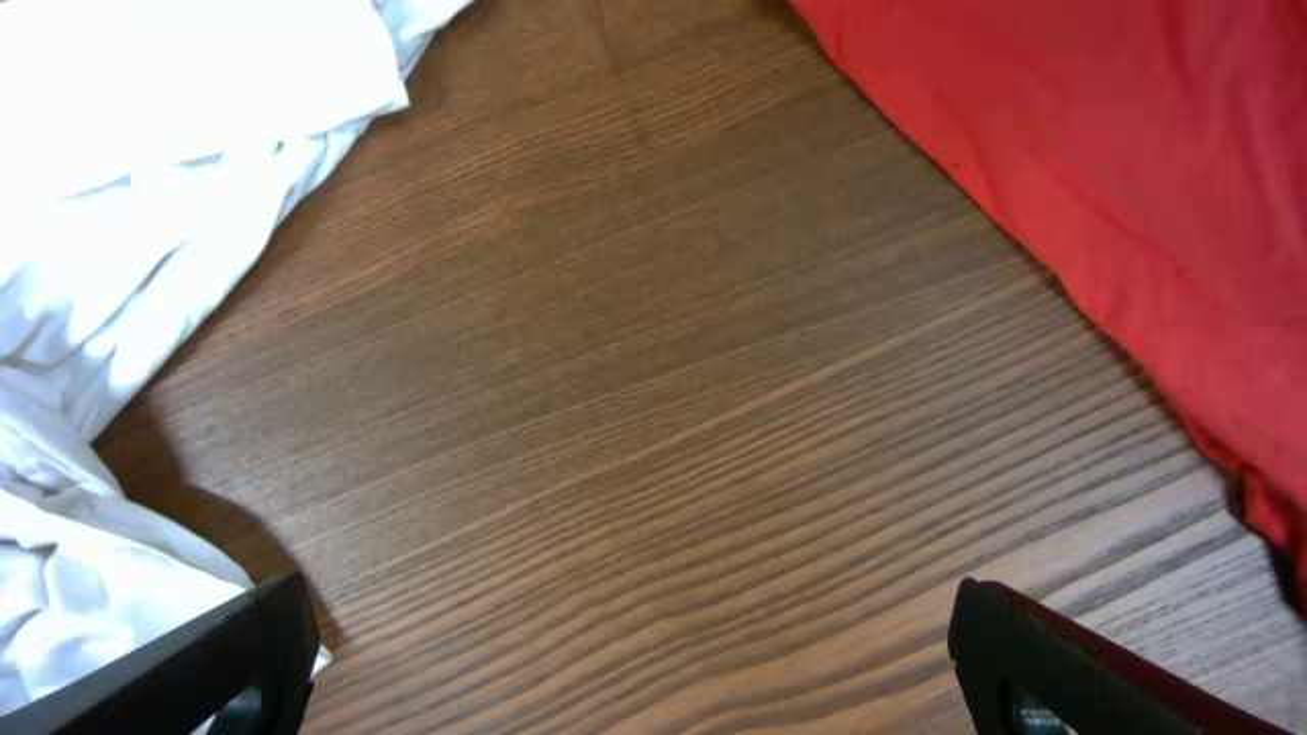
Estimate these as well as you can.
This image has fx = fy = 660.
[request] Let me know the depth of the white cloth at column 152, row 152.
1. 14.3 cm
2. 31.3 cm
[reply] 2
